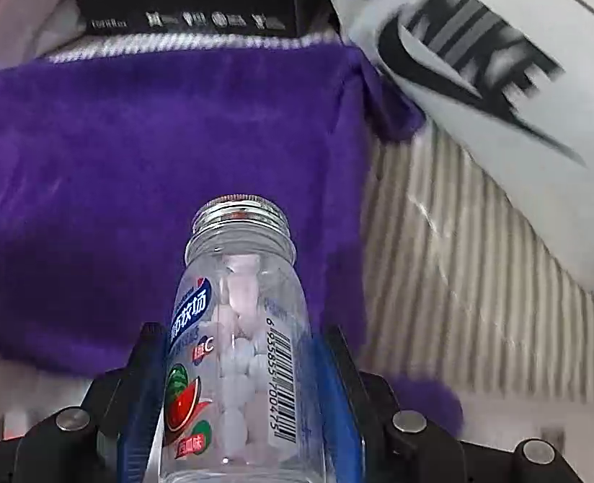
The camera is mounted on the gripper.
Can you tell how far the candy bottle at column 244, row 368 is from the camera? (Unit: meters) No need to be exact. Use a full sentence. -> From the viewpoint of this photo, the candy bottle at column 244, row 368 is 0.10 m away.
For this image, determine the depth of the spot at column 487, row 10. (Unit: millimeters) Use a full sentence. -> Looking through the camera, the spot at column 487, row 10 is about 177 mm away.
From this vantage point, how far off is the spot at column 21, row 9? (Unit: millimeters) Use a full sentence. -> From the viewpoint of this photo, the spot at column 21, row 9 is 304 mm away.
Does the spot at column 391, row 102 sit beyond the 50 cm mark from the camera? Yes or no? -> No.
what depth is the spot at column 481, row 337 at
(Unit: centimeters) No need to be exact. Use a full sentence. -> The spot at column 481, row 337 is at a depth of 20 cm.
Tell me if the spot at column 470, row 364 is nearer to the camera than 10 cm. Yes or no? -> No.
